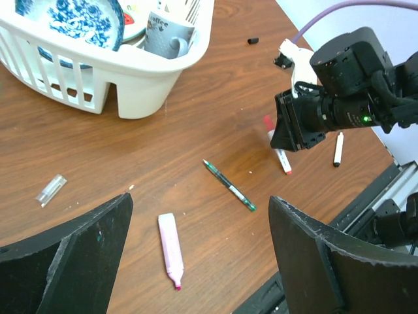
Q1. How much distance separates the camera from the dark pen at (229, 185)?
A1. 43.5cm

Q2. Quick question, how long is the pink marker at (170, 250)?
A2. 10.2cm

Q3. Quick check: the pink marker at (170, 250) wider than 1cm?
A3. yes

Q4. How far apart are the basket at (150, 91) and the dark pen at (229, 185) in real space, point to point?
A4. 19.8cm

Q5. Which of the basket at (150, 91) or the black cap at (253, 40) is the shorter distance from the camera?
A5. the basket

